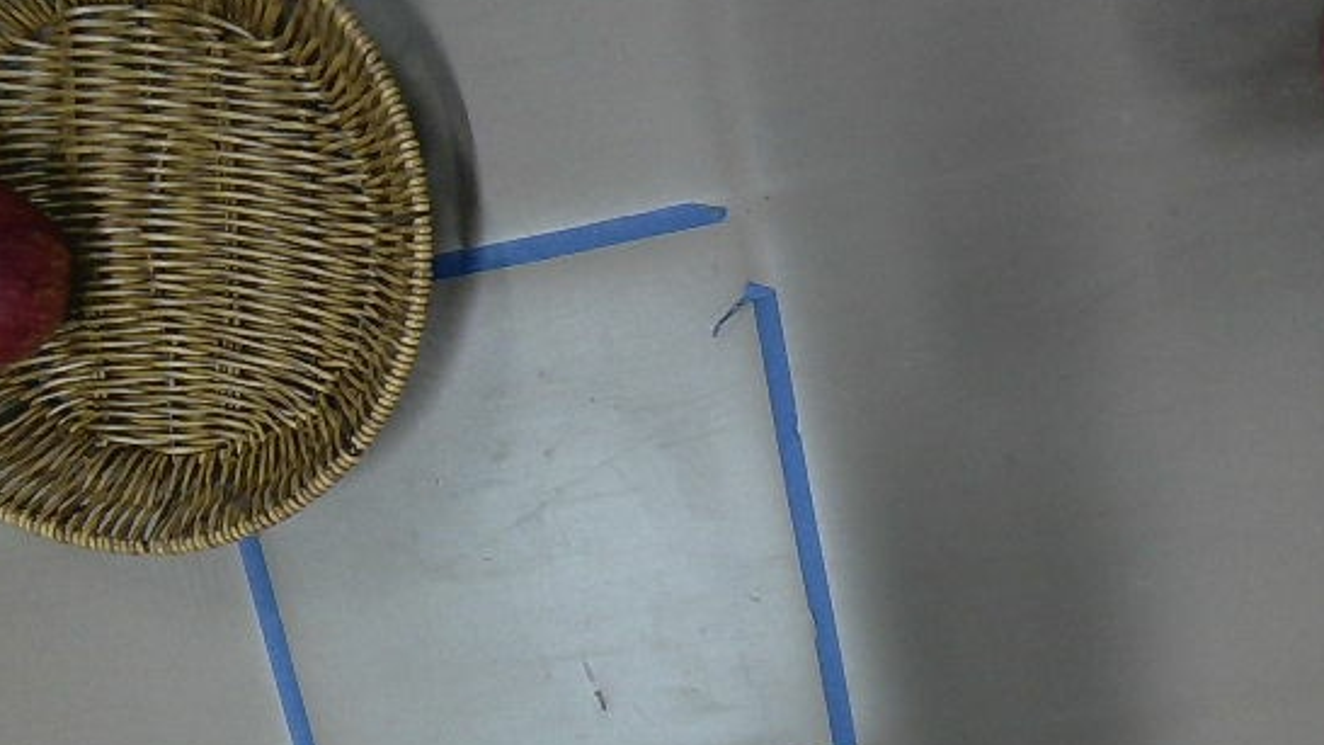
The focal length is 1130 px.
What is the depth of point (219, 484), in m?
0.46
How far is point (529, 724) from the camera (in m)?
0.49
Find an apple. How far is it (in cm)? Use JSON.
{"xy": [10, 251], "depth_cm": 40.9}
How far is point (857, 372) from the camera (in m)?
0.46
